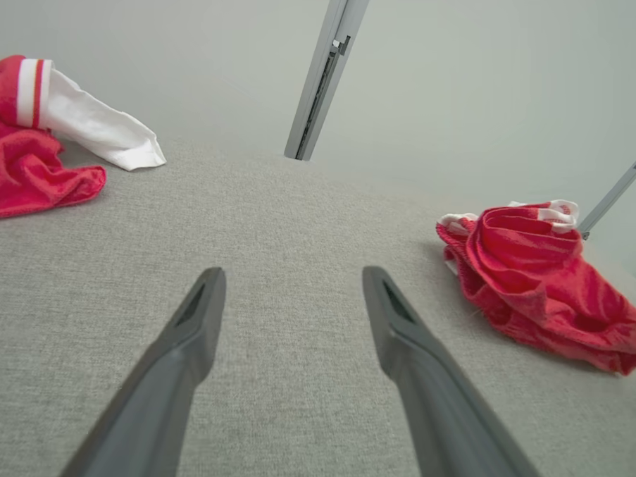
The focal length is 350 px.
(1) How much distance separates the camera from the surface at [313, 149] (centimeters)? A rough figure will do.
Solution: It's about 84 cm away.
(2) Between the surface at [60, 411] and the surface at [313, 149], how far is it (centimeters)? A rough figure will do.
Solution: Roughly 76 cm.
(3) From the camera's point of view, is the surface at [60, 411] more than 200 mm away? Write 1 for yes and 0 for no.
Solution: 0
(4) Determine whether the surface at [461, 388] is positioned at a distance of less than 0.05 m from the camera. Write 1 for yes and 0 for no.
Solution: 0
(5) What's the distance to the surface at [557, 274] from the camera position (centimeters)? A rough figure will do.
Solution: Depth: 26 cm.
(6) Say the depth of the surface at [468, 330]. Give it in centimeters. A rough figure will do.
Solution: Roughly 26 cm.
